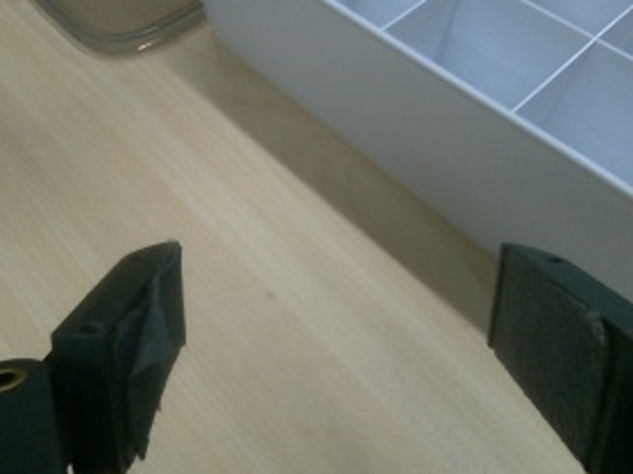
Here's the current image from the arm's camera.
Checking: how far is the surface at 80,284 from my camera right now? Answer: Estimated at 20.3 centimeters.
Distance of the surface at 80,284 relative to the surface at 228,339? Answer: ~6.8 centimeters
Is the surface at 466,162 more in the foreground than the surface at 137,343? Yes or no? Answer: no
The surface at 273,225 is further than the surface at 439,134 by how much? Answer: Looks like 4.2 centimeters.
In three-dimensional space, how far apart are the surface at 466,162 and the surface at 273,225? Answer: About 8.6 centimeters.
